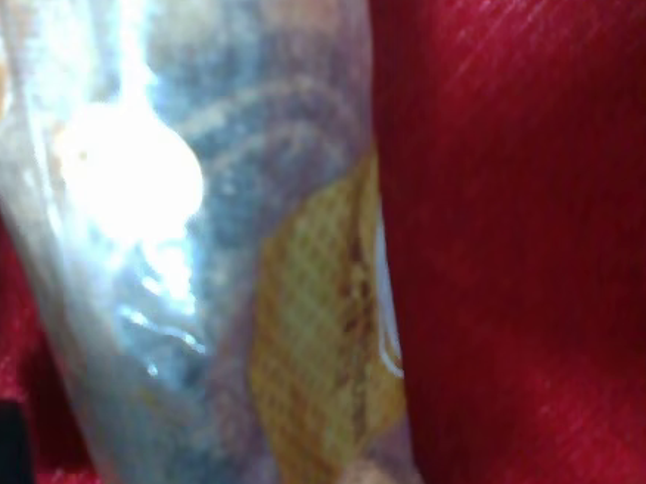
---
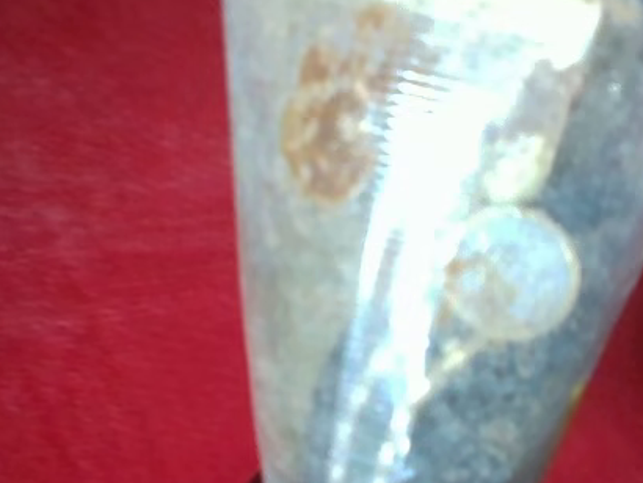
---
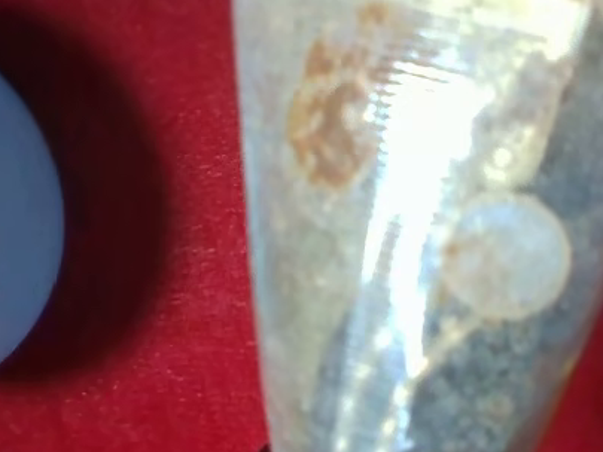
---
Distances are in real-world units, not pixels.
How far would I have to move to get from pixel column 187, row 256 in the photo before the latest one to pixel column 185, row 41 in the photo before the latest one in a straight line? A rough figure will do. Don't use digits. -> Six centimetres
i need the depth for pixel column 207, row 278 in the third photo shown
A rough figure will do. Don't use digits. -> Twenty-four centimetres
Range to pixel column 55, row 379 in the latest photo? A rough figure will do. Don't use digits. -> Twenty-five centimetres
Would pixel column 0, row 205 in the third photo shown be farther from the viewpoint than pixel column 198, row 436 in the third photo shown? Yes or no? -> No
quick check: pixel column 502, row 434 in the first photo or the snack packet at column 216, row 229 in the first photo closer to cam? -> The snack packet at column 216, row 229 in the first photo
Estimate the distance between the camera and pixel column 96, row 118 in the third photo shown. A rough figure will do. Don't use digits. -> Twenty-four centimetres
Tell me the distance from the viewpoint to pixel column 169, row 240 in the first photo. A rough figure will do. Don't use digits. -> Eight centimetres
